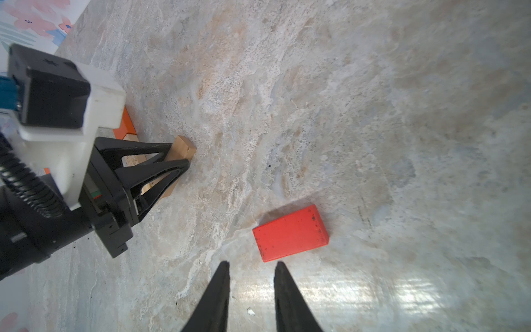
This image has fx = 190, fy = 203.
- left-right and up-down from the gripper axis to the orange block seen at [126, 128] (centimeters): left by 19 / up by 1
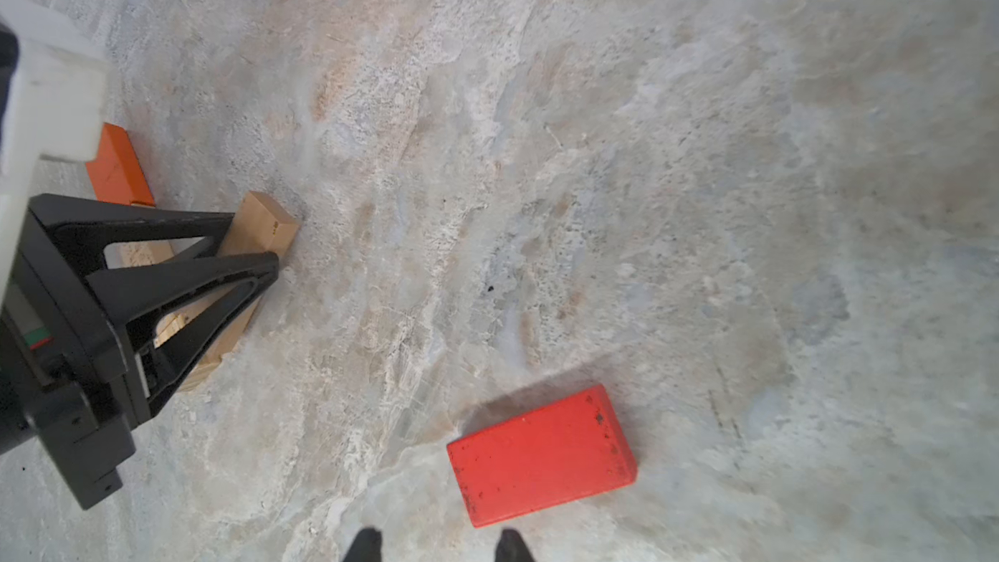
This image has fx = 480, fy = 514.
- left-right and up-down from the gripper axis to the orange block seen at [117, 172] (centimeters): left by 20 / up by 1
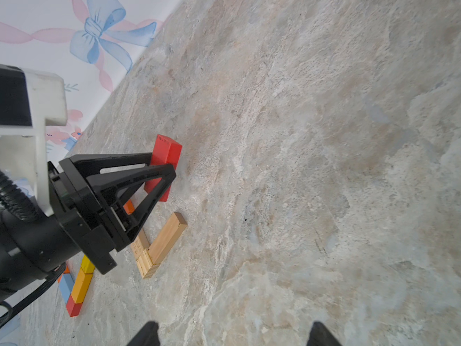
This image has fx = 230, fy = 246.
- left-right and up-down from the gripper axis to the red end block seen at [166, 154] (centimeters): left by 7 / up by 2
